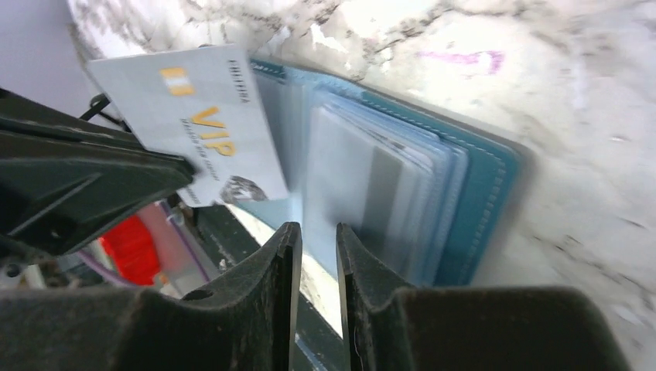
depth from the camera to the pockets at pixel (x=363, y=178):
5.0 inches
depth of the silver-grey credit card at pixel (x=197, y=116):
5.1 inches
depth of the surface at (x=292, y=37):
5.6 inches
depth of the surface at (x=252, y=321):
2.5 inches
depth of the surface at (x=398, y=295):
1.4 inches
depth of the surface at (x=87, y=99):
22.7 inches
